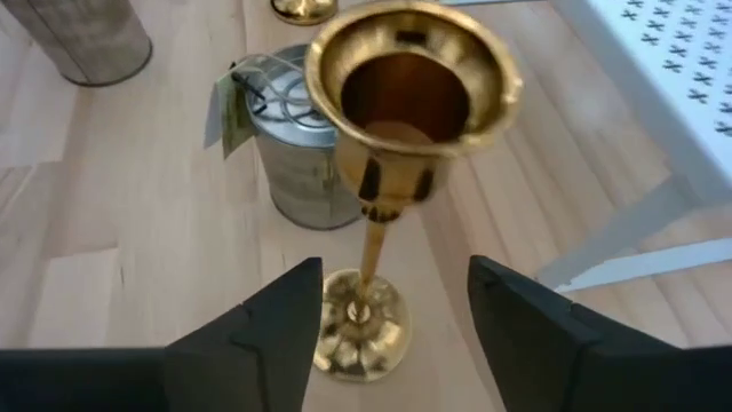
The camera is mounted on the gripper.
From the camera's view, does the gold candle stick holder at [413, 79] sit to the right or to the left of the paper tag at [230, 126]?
right

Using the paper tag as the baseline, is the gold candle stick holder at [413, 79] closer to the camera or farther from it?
closer

